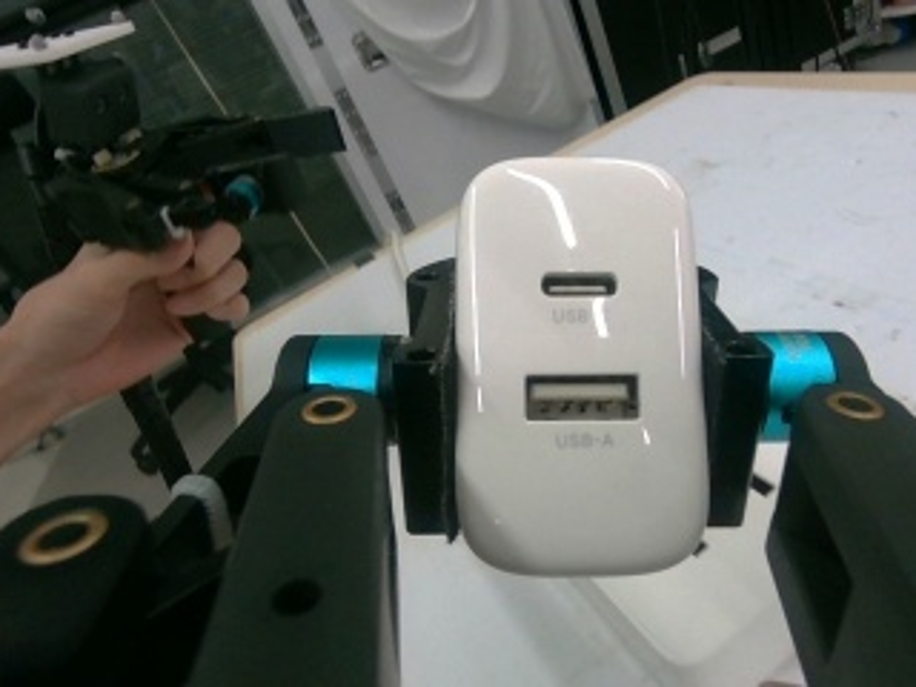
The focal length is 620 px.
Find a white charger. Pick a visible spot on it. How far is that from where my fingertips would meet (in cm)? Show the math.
Where the fingertips would meet: at (555, 378), depth ≈ 11.2 cm
White charger: at (579, 405), depth ≈ 8.6 cm
Ahead = object depth - fingertip depth = 8.6 - 11.2 = -2.6 cm
Right of the fingertips ≈ 0.1 cm
Down from the fingertips ≈ 0.2 cm
Distance = √(ahead² + right² + down²) = √((-2.6)² + 0.1² + 0.2²) = 2.6 cm
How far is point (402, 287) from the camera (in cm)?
50.0
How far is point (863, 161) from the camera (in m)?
0.379
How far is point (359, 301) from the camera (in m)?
0.511
